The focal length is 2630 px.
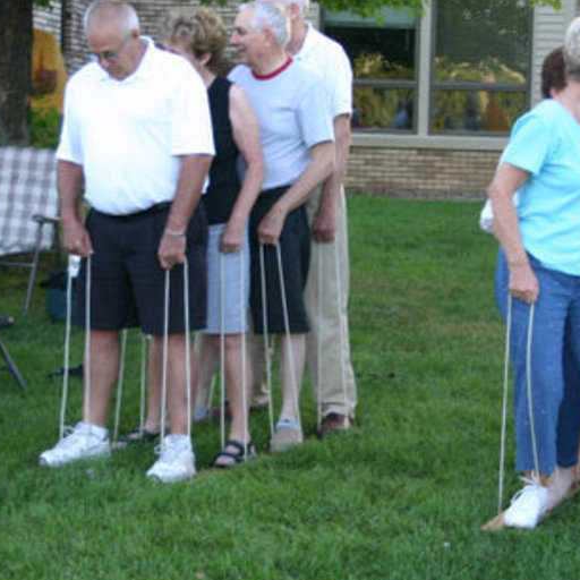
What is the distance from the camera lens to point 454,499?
9.74 meters

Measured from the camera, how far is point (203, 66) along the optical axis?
11.1m

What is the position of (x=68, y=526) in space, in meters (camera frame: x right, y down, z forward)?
(-0.75, 0.80, 8.97)

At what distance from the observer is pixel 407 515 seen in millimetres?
9352

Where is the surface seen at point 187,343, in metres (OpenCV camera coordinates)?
(-0.41, 0.22, 10.62)

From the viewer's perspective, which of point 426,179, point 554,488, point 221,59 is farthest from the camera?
point 426,179

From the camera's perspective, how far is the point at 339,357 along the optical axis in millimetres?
11896

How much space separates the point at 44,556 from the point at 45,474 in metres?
1.91

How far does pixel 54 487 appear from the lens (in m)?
9.88

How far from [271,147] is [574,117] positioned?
8.07 feet

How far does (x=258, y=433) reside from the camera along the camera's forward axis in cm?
1191

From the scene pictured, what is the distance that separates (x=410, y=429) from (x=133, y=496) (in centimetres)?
249

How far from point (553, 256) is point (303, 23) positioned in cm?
287

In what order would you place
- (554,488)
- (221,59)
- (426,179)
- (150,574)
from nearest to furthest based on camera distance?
(150,574) → (554,488) → (221,59) → (426,179)

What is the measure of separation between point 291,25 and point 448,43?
1106 inches

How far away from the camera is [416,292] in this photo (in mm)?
20278

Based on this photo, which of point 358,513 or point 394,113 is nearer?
point 358,513

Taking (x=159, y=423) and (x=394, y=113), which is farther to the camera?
(x=394, y=113)

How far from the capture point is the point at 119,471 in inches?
404

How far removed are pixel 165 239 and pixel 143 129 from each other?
0.44 metres

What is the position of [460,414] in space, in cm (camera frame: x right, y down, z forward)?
(81, 59, 1249)

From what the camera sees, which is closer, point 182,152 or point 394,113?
point 182,152

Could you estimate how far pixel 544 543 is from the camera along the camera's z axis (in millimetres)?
8718
